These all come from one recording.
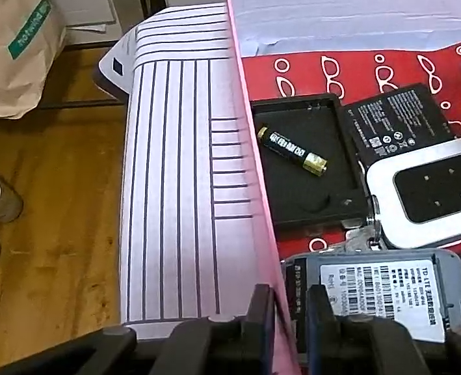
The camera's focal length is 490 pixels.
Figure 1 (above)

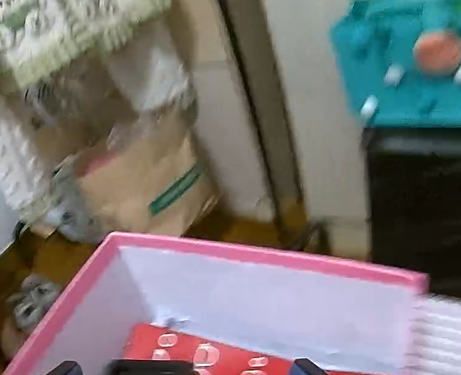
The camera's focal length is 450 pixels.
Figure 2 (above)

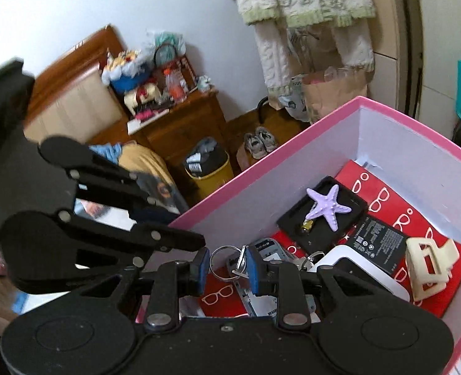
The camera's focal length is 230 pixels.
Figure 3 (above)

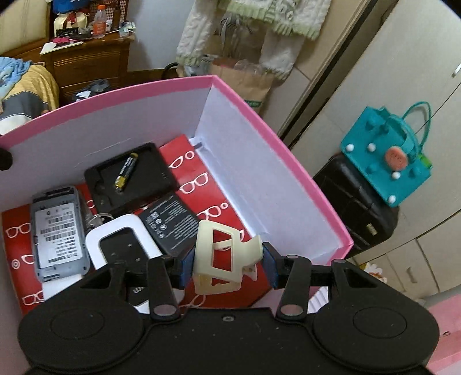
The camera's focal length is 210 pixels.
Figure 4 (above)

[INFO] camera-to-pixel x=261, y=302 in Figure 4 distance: 17.2 cm
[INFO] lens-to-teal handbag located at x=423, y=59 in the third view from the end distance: 66.0 cm
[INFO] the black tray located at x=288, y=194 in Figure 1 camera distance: 27.0 cm
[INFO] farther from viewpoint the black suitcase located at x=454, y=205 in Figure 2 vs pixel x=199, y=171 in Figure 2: Pixel x=199, y=171 in Figure 2
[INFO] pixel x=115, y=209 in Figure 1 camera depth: 106.7 cm
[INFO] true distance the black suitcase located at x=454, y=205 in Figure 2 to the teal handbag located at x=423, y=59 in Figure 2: 27.0 cm
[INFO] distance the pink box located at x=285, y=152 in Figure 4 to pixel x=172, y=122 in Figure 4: 13.2 cm
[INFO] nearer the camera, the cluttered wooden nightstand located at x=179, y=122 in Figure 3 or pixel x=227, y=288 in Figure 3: Pixel x=227, y=288 in Figure 3
